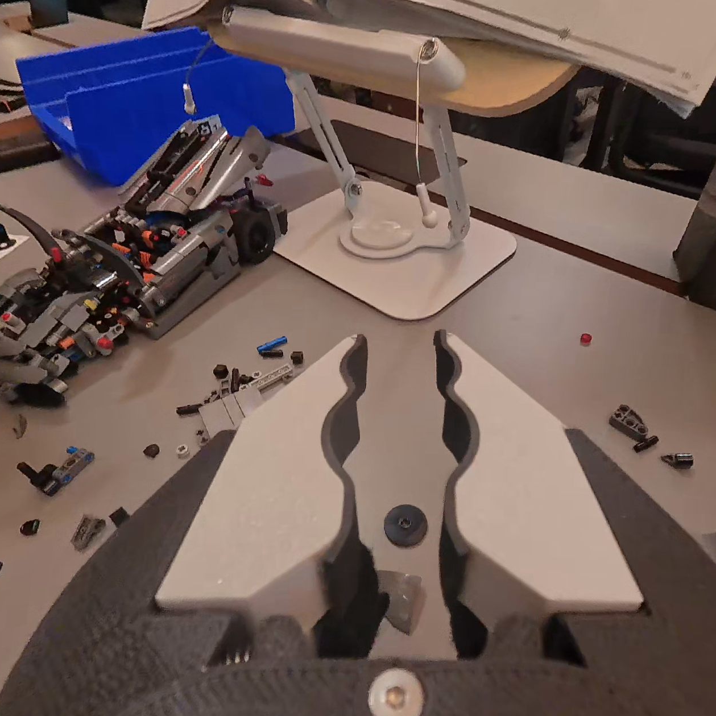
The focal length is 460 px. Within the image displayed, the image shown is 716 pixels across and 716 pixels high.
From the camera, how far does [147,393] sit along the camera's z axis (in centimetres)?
34.5

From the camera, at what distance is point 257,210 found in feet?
1.490

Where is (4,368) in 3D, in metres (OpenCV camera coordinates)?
(-0.234, 0.010, 0.335)

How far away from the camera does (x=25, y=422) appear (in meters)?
0.336

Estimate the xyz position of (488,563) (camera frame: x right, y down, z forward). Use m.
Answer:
(0.020, 0.031, 0.065)

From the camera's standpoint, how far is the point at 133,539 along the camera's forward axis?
73 millimetres

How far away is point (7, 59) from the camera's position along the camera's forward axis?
39.71 inches

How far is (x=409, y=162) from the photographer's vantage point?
0.592m

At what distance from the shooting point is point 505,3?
0.243 meters

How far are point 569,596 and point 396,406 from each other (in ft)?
0.823

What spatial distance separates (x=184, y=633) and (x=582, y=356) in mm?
328

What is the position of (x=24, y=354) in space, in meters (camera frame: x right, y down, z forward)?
(-0.229, 0.000, 0.348)

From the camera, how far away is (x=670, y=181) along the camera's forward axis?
1.095m

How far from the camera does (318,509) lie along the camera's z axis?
7.6cm
